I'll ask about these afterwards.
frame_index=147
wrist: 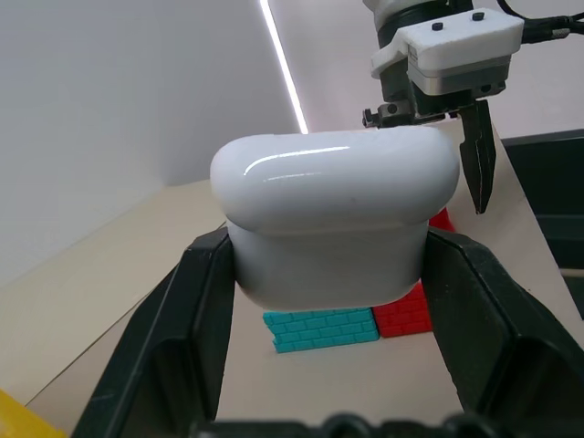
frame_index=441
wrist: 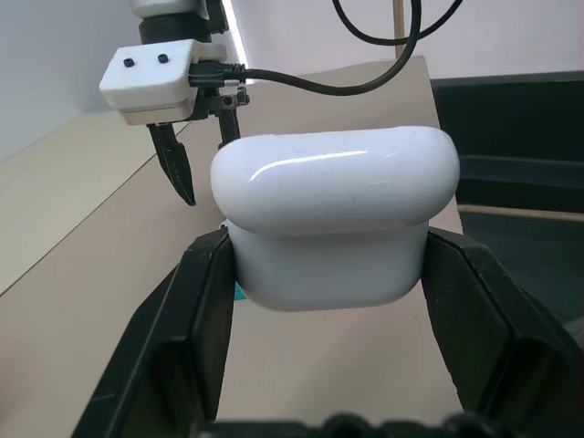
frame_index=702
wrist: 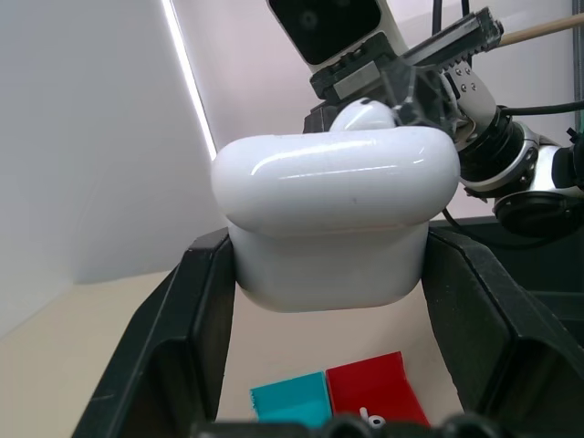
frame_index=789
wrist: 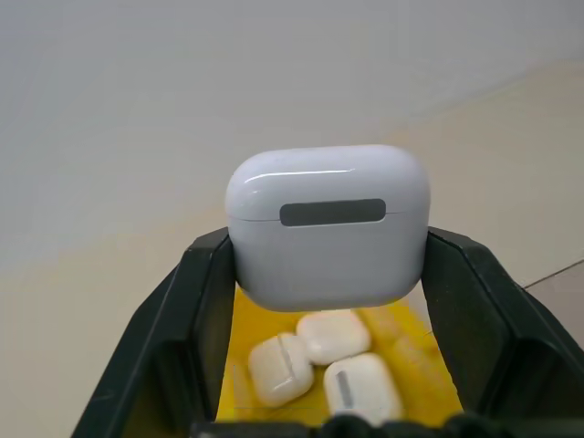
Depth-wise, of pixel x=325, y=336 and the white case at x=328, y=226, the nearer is the white case at x=328, y=226.
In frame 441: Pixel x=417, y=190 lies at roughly 7 centimetres from the camera.
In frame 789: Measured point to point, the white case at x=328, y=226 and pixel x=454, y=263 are 3 centimetres apart.
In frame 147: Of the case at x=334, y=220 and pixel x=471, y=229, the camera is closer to the case at x=334, y=220.
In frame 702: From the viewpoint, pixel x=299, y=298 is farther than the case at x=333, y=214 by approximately 2 centimetres.
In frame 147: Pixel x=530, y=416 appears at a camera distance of 6 centimetres.
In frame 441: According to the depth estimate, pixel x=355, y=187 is 7 centimetres from the camera.
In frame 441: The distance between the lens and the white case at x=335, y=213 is 7 centimetres.
